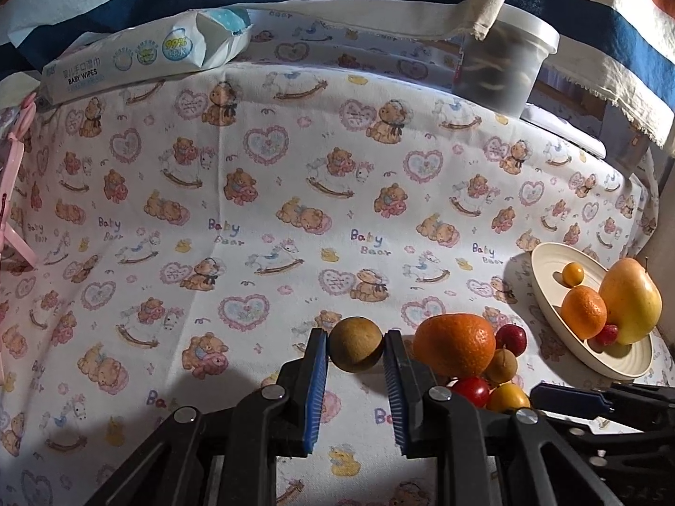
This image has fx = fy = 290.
Input: Which direction, left or right as seen in the image, should the brown round fruit seen at column 354, row 343 be nudged to get it closer to the red cherry tomato seen at column 473, row 388?
(A) right
(B) left
Output: A
Input: If the arm picks up objects in order from the left of the image to the right, which does it grab first, the brown round fruit seen at column 354, row 343 or the orange seen at column 457, row 345?
(A) the brown round fruit
(B) the orange
Output: A
